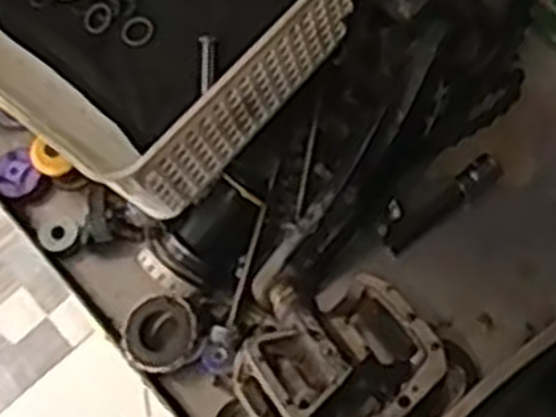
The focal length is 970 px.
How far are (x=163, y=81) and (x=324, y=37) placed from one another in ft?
0.352

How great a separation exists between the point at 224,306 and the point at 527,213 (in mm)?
192

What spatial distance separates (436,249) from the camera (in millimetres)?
588

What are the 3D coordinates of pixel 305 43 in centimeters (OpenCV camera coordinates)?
(1.5, -9.4, 54.9)

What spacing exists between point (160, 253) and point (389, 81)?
0.547 feet

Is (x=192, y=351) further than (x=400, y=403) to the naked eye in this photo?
Yes

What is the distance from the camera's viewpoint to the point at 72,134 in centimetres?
60.5

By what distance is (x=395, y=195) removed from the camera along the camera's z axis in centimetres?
59.5

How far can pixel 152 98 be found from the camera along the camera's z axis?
23.83 inches

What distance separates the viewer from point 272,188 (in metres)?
0.600

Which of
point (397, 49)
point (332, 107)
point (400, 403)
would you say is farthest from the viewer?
point (332, 107)

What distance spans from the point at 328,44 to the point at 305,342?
174mm

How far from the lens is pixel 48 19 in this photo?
24.89 inches

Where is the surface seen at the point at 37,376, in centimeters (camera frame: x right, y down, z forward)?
(-34.4, 24.4, 151.1)

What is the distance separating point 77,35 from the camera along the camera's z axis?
24.45 inches

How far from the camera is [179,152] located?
524 millimetres

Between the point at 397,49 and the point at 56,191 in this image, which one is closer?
the point at 397,49

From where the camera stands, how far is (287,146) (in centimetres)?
60.3

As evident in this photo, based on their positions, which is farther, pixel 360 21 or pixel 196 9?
pixel 196 9

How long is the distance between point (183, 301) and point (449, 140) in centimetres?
18.9

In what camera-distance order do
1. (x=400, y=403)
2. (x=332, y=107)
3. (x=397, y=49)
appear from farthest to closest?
(x=332, y=107) > (x=397, y=49) > (x=400, y=403)

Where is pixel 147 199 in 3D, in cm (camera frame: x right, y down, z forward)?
(-6.8, -0.5, 53.4)

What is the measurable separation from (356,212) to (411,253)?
0.048 meters
